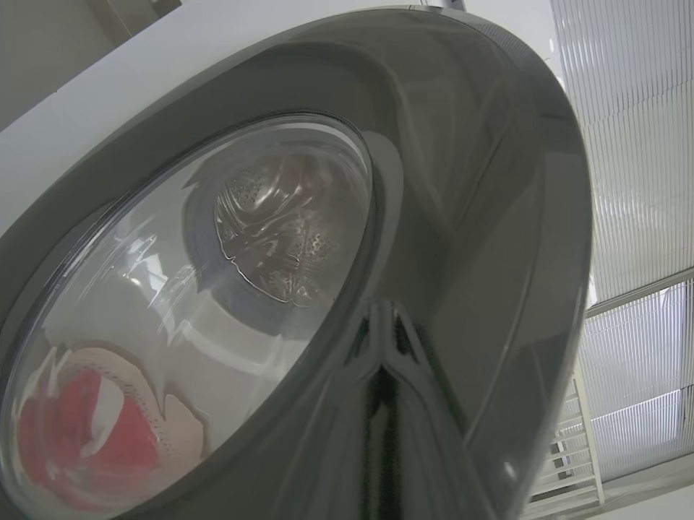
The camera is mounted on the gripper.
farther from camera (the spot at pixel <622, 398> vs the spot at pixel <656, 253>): spot at pixel <622, 398>
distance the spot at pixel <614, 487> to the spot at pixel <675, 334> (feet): 4.3
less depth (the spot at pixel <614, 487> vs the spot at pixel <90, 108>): spot at pixel <90, 108>
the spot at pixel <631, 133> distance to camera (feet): 4.2
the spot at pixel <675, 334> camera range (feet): 5.5
